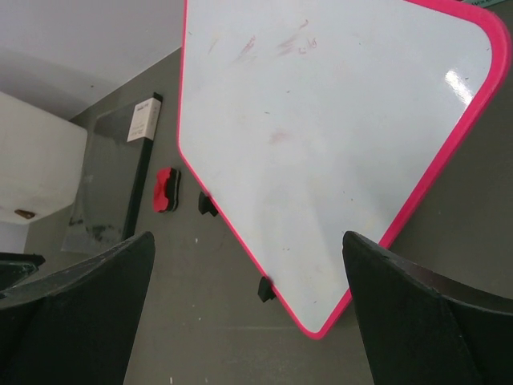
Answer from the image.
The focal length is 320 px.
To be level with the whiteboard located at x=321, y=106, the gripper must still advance 11.4 centimeters.
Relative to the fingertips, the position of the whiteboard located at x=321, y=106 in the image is higher.
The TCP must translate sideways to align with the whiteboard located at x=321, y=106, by 5.1 centimeters right.
